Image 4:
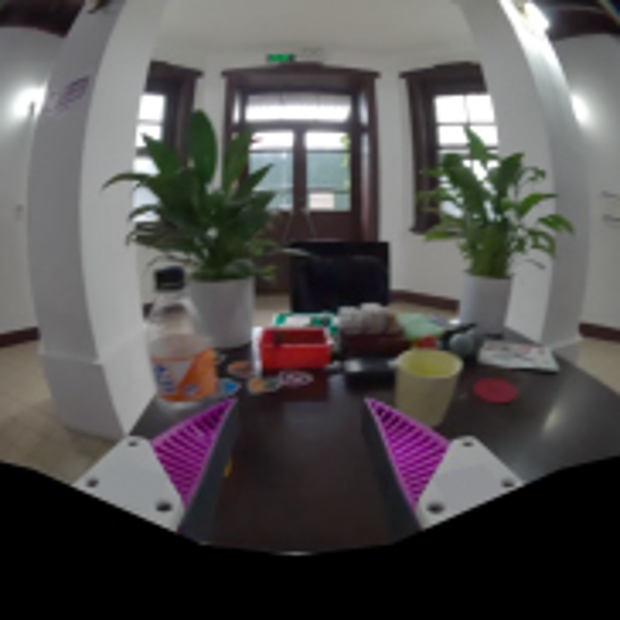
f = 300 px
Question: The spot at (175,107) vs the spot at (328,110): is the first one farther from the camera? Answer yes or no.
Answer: no

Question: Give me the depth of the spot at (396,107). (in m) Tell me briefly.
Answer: It's 3.14 m away.

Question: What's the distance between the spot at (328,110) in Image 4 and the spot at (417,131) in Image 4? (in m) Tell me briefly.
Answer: Somewhere around 1.24 m.

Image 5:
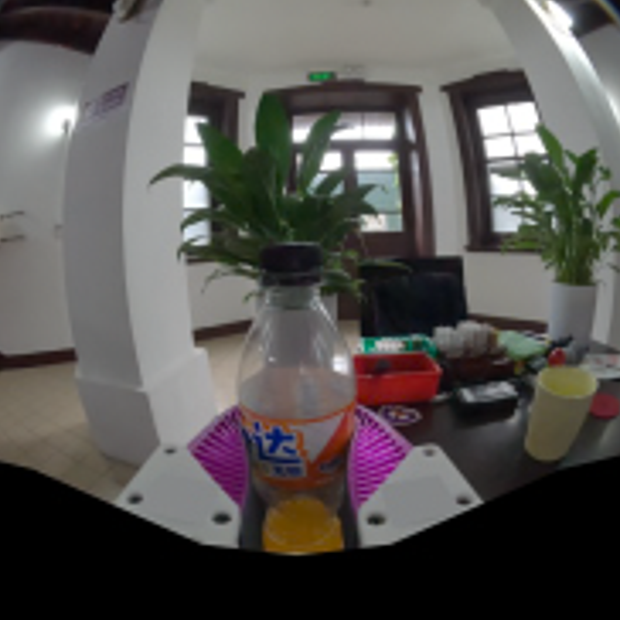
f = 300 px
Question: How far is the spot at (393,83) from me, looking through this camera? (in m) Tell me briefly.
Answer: Estimated at 2.89 m.

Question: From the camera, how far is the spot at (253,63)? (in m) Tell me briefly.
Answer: Around 2.68 m.

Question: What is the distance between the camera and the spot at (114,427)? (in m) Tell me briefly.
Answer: Close to 1.12 m.

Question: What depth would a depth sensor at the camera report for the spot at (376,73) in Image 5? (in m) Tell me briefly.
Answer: About 2.86 m from the camera.

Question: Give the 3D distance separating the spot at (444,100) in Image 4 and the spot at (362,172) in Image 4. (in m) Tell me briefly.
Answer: They're about 1.59 m apart.

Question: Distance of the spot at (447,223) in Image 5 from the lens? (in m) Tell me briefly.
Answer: It's 3.25 m away.

